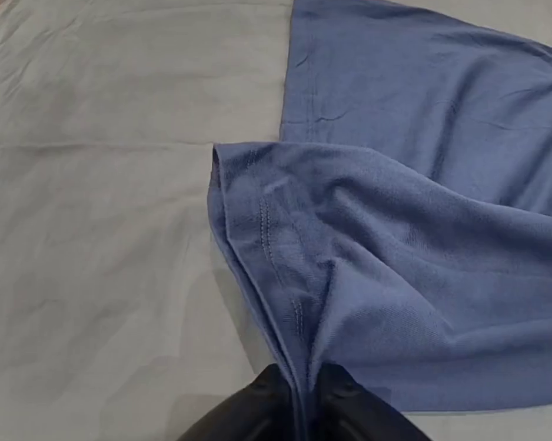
The point at (489, 110) is how far from the camera? Measure in millimeters. No need to be exact. Write numbers in words.
Answer:
two hundred twenty-eight millimetres
Looking at this photo, what's the depth of the point at (482, 71)? Measure in millimeters. No need to be exact. Write numbers in words.
Answer:
two hundred fifty-two millimetres
The point at (200, 45) — depth? Measure in millimeters. No need to be exact. Write numbers in words.
Answer:
two hundred seventy-five millimetres
